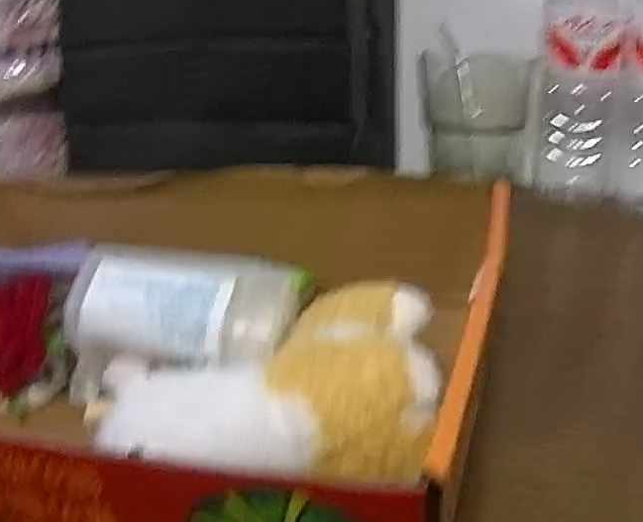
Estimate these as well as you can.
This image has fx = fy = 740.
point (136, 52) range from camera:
55.0 centimetres.
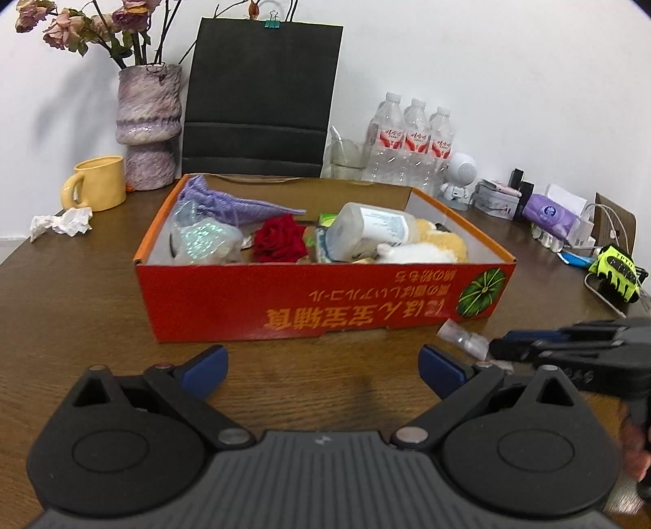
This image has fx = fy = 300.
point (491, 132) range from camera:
64.8 centimetres.
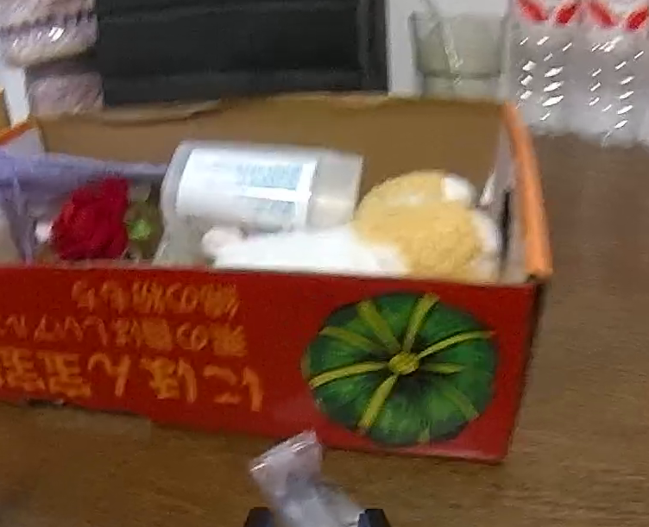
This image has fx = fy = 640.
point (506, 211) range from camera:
28.7 centimetres.
